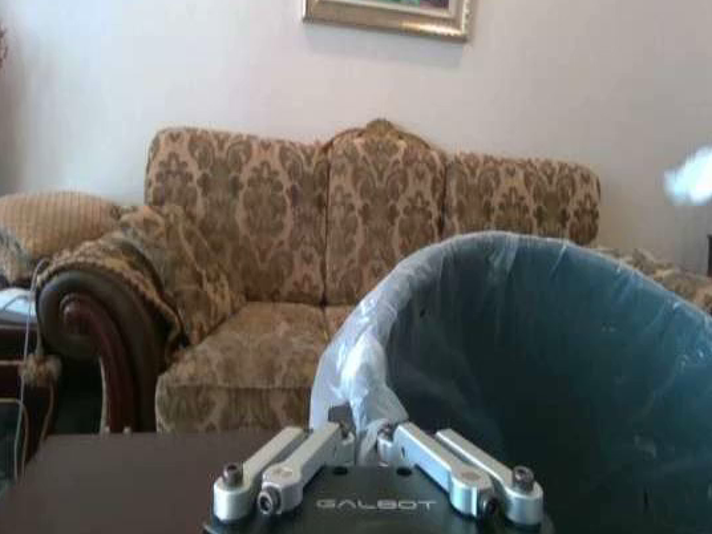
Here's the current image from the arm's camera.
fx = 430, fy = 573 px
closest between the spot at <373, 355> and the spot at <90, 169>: The spot at <373, 355>
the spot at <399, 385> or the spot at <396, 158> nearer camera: The spot at <399, 385>
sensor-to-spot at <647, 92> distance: 2.4 m
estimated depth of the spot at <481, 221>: 1.8 m
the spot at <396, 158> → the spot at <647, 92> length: 1.5 m
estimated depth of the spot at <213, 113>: 2.0 m
